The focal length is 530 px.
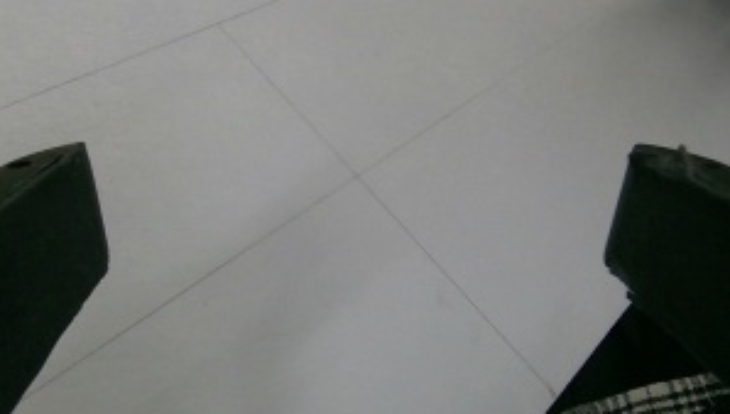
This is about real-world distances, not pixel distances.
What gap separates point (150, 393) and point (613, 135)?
0.240 m

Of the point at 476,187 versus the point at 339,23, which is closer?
the point at 476,187

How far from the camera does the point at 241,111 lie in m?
0.210

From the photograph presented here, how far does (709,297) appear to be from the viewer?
77mm

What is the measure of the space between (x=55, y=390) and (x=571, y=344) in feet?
0.583

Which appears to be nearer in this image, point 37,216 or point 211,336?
point 37,216

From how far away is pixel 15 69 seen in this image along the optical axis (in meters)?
0.187

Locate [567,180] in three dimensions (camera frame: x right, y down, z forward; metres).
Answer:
(0.091, -0.012, 0.249)

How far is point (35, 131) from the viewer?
0.178m

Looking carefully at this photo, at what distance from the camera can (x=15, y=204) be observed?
0.066 m

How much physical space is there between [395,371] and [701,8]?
1.091 ft

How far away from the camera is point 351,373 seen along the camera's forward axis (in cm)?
17.3

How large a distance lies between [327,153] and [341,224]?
0.032 m

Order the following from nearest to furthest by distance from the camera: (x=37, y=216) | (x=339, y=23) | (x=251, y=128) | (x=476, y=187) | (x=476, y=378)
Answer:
1. (x=37, y=216)
2. (x=476, y=378)
3. (x=251, y=128)
4. (x=476, y=187)
5. (x=339, y=23)

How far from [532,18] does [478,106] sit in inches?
3.30

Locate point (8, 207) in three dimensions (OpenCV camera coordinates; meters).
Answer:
(-0.046, 0.000, 0.065)

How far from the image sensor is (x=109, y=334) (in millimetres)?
154

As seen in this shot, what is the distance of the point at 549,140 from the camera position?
25.8 cm

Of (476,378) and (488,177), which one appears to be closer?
(476,378)

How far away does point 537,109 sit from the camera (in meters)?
0.266

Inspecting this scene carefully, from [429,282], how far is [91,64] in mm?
154

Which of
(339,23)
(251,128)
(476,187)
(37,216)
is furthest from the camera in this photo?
(339,23)

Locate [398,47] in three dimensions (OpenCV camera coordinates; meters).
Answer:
(0.015, -0.076, 0.256)
